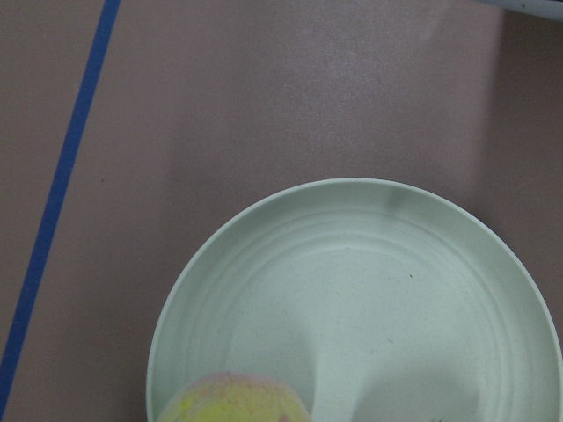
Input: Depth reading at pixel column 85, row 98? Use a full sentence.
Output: The range from the camera to pixel column 85, row 98 is 26.0 centimetres.
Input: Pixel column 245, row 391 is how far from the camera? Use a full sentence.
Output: The distance between the camera and pixel column 245, row 391 comes out to 18.8 centimetres.
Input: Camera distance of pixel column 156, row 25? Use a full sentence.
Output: The camera sees pixel column 156, row 25 at a depth of 26.5 centimetres.
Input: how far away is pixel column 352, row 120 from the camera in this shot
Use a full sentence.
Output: Along the camera's viewing axis, pixel column 352, row 120 is 26.2 centimetres out.
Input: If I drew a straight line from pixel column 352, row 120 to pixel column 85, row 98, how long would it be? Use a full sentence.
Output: The distance from pixel column 352, row 120 to pixel column 85, row 98 is 17.2 centimetres.
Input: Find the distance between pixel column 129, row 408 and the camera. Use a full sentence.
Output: Measured from the camera, pixel column 129, row 408 is 24.5 centimetres away.
